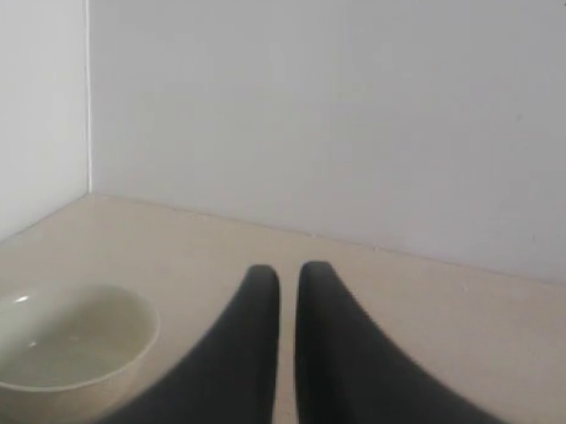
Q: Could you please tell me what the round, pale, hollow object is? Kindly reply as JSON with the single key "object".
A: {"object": "bowl"}
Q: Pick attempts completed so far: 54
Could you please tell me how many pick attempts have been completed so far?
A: 54 pick attempts
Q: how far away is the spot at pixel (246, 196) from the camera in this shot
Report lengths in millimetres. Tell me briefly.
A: About 743 millimetres from the camera.
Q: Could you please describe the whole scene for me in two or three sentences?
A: The photo looks across a plain, light tan surface with pale walls behind it and to the left. A pale object sits at the lower left, partly cut off by the edge of the photo. Two dark, blurry gripper fingers reach up from the bottom.
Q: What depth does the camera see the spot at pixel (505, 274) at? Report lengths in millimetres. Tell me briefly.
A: Roughly 690 millimetres.
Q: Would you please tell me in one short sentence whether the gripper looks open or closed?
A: The gripper looks nearly closed, with only a narrow gap between its fingers.
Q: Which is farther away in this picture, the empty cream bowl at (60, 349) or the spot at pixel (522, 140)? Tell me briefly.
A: Looks like the spot at pixel (522, 140).
